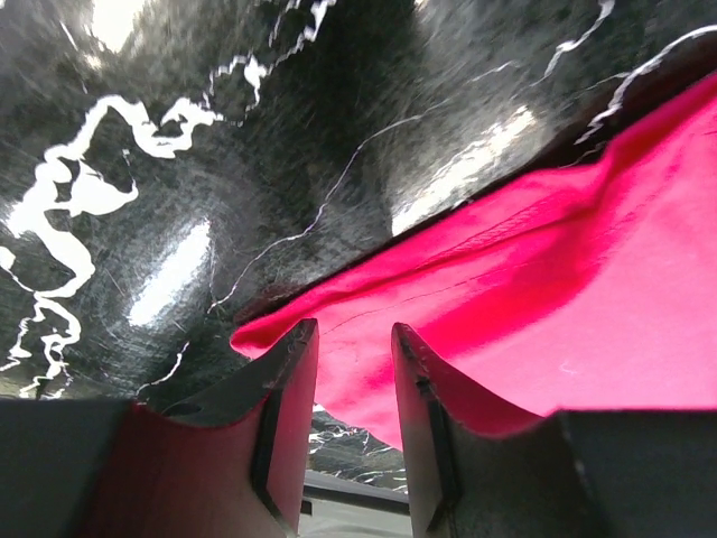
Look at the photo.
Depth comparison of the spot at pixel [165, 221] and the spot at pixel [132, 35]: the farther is the spot at pixel [165, 221].
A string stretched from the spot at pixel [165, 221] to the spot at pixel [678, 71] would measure 6 inches.
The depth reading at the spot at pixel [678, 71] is 4 inches.
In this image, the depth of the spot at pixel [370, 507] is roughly 15 inches.
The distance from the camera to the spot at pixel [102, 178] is 5 inches.
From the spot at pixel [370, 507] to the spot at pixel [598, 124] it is 14 inches.
